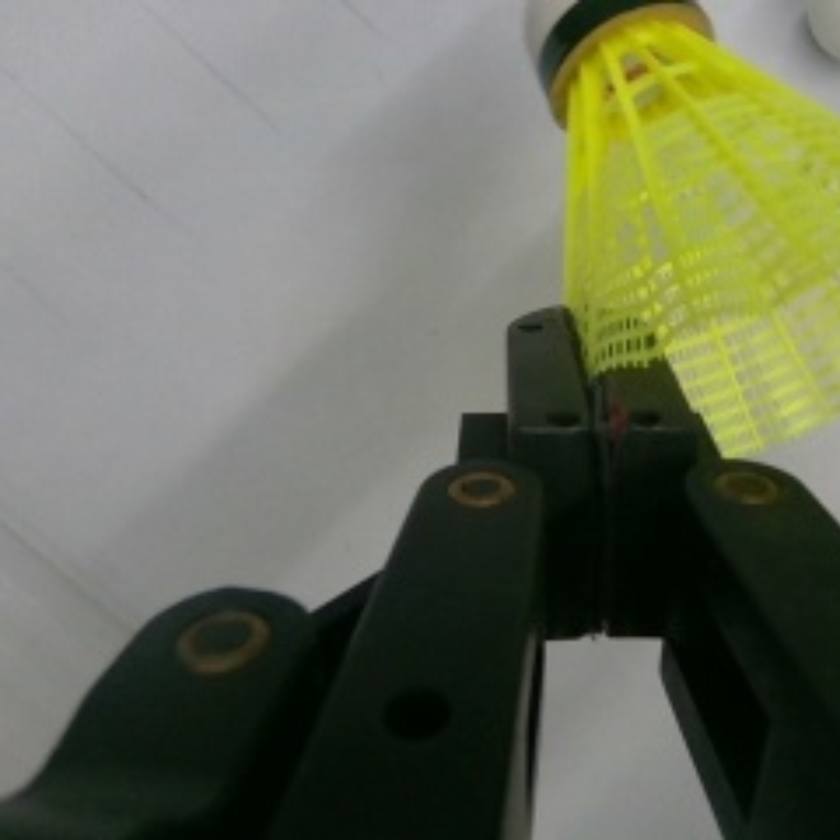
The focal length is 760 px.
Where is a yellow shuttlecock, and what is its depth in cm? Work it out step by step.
Pixel: (782, 267)
Opposite edges: (624, 365), (812, 103)
Size in the image = √((812 − 624)² + (365 − 103)²) = 322 px
True size ≈ 4.2 cm
Depth = focal length × true size / size in the image = 760 × 4.2 / 322 = 9.9 cm
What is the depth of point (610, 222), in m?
0.100
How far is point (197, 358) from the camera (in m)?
0.161
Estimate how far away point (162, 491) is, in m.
0.160
